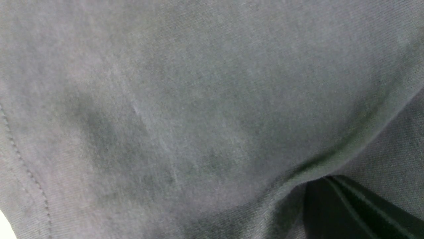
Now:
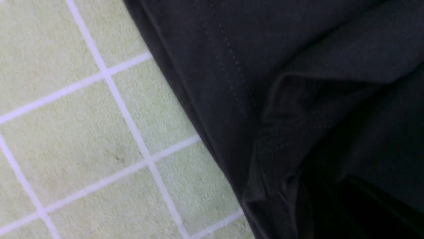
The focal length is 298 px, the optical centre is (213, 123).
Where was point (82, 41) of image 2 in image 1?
out of view
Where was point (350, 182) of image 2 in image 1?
on the gripper
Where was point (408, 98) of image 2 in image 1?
out of view
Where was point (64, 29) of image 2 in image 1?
out of view
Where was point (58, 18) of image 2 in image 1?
out of view
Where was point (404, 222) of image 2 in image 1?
on the gripper
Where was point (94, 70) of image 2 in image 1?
out of view
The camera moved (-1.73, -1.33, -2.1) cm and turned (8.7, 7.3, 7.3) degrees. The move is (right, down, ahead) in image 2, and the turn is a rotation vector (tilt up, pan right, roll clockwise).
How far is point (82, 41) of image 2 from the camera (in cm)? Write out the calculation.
Match in image 1: out of view, so can't triangulate
Depth ~ 11.7 cm
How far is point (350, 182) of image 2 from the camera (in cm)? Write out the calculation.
Match in image 1: it moves with the camera, so can't triangulate
Depth ~ 10.7 cm
